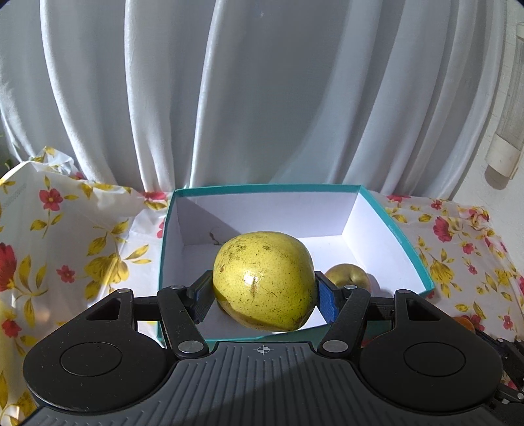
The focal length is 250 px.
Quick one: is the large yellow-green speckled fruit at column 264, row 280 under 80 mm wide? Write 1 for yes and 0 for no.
1
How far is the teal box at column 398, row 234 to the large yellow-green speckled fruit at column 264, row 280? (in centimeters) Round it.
That's roughly 25 cm.
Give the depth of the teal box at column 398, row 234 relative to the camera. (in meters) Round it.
0.29 m from the camera.
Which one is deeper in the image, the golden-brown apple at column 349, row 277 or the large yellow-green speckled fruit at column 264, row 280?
The golden-brown apple is further away.
